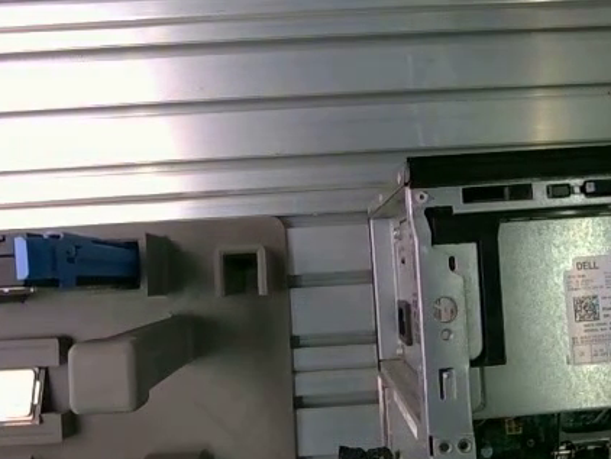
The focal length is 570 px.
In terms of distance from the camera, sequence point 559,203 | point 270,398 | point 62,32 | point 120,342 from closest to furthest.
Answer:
point 559,203, point 120,342, point 270,398, point 62,32

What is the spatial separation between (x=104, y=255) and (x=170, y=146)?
0.12m

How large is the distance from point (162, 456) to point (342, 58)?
0.930 ft

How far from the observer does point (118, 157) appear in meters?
0.39

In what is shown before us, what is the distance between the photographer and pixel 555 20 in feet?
1.27

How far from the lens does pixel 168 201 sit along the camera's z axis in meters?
0.38

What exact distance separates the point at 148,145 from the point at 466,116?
0.21m

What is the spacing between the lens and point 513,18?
0.39 m

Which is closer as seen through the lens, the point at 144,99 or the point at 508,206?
the point at 508,206

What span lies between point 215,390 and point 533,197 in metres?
0.24

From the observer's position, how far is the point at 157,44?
39.0 centimetres

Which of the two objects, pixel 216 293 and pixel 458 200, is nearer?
pixel 458 200

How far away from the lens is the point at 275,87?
1.269ft

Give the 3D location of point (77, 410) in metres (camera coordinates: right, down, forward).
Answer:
(-0.092, 0.073, 0.233)

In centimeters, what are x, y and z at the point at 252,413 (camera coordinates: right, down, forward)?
(-3.4, 11.9, 36.8)

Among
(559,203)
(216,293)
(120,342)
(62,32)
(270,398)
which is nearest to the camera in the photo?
(559,203)

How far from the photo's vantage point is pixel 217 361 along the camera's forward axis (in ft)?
1.22

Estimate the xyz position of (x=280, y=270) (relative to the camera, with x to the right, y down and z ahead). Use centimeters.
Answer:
(-1.6, 2.7, 37.4)

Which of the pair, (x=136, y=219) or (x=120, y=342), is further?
(x=136, y=219)

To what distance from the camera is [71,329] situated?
1.221 ft

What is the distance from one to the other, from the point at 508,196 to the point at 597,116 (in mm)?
219

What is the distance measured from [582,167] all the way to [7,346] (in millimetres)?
344

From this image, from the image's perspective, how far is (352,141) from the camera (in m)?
0.38
